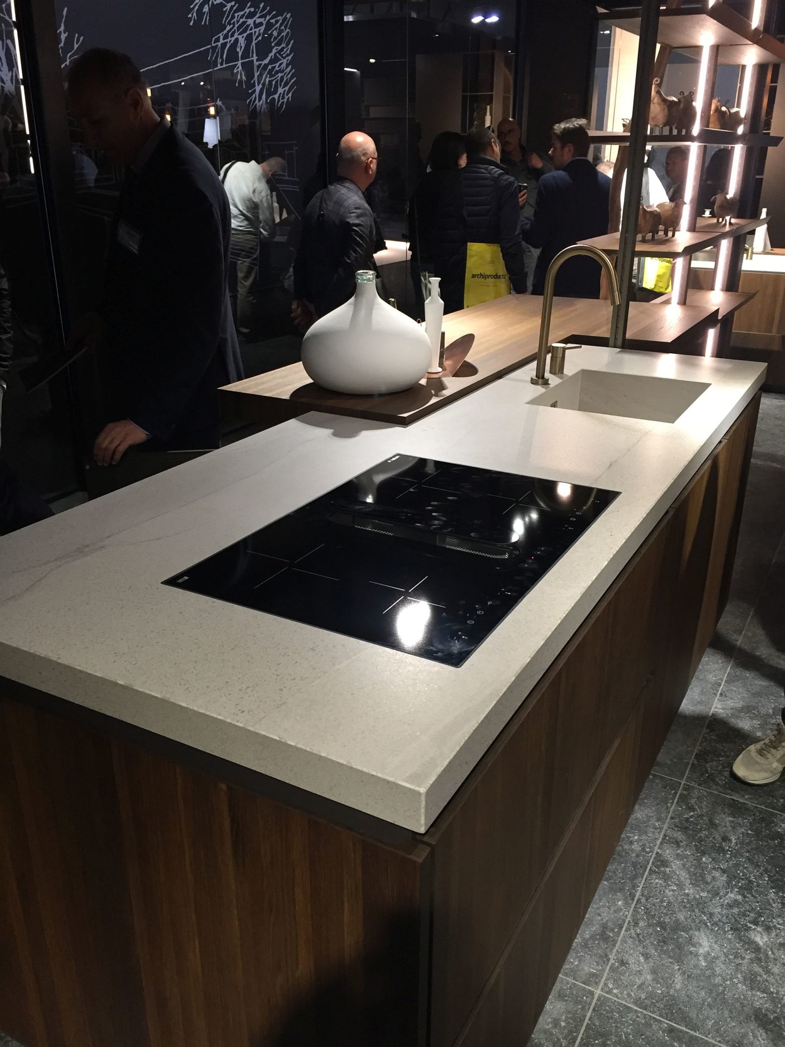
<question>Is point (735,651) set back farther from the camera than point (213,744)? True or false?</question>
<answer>true</answer>
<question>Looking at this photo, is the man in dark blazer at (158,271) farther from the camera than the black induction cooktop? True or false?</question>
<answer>true</answer>
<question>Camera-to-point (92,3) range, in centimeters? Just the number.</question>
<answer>424</answer>
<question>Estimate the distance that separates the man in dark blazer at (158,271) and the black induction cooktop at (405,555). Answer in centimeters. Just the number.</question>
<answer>124</answer>
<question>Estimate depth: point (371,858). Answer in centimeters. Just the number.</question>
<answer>185</answer>
